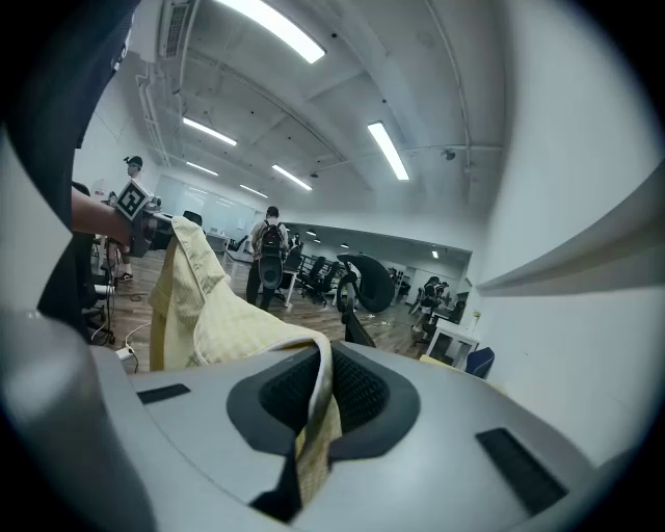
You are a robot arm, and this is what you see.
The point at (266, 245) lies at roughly 2.03 m from the camera.
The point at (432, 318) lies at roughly 3.30 m from the camera.
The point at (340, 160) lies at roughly 3.39 m from the camera.
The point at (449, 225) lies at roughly 2.84 m from the camera.
